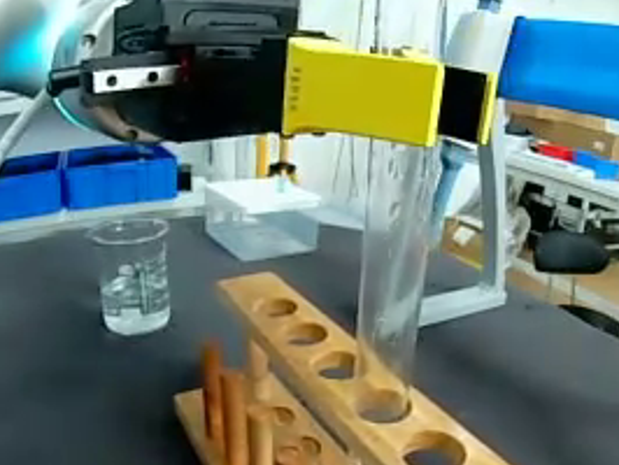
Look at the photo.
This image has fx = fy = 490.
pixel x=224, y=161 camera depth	7.3 ft
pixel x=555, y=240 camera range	4.7 ft
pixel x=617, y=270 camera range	9.9 ft
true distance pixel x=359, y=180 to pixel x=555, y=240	5.1 ft
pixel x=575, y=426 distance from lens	0.9 ft
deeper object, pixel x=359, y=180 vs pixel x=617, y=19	Pixel x=617, y=19
